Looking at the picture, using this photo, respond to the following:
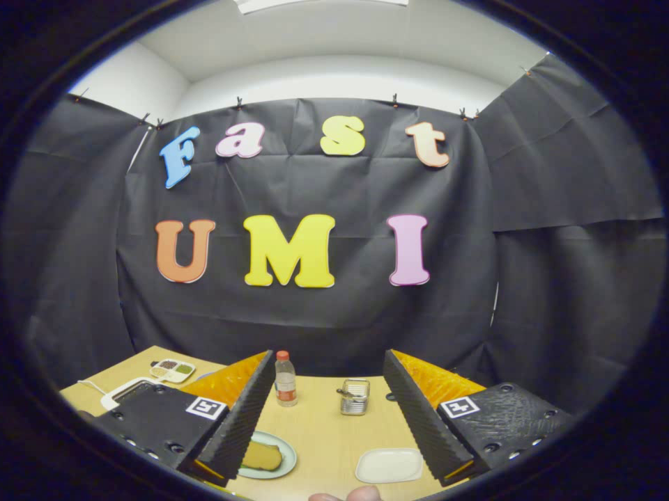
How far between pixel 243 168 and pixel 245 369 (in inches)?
38.17

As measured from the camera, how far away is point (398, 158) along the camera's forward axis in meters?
0.865

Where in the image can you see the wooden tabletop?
[326,431]

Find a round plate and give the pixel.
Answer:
(288, 459)

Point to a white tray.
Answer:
[389,465]

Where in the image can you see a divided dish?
(173, 370)

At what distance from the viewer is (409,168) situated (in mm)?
857

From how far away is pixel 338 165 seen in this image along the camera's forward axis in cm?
87.1

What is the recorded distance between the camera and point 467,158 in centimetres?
81.4

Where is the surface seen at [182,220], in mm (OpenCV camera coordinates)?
(-692, -159, 844)

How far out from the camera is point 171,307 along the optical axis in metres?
0.794

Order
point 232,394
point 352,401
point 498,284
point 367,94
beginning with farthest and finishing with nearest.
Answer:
1. point 367,94
2. point 498,284
3. point 352,401
4. point 232,394

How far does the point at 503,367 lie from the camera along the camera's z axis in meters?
0.601

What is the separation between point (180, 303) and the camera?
0.804m

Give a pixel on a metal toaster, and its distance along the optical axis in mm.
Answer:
[360, 398], 487 mm

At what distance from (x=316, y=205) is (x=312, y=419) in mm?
852

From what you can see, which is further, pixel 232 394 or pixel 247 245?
pixel 247 245

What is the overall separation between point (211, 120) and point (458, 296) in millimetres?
1576

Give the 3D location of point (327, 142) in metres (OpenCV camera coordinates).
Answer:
(-0.031, -0.544, 0.876)

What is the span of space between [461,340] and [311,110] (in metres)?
1.410

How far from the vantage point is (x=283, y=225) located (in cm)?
86.3

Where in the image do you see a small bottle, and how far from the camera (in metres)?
(285, 379), 0.485 metres

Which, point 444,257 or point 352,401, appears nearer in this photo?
point 352,401
